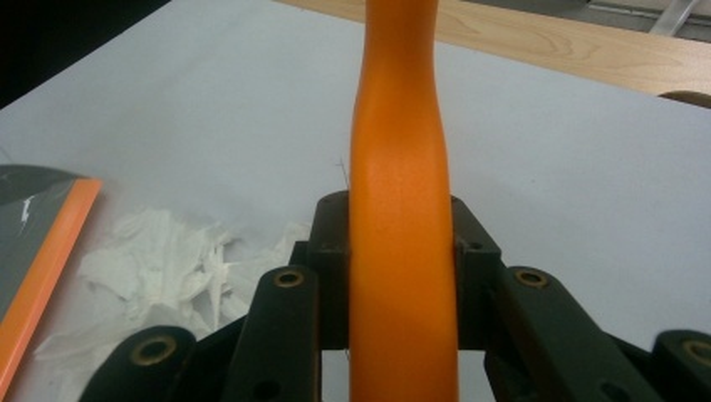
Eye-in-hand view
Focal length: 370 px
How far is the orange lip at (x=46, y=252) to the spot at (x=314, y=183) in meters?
0.176
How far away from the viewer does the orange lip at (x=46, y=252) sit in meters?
0.230
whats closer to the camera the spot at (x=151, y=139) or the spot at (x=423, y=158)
spot at (x=423, y=158)
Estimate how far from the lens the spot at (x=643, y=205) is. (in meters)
0.191
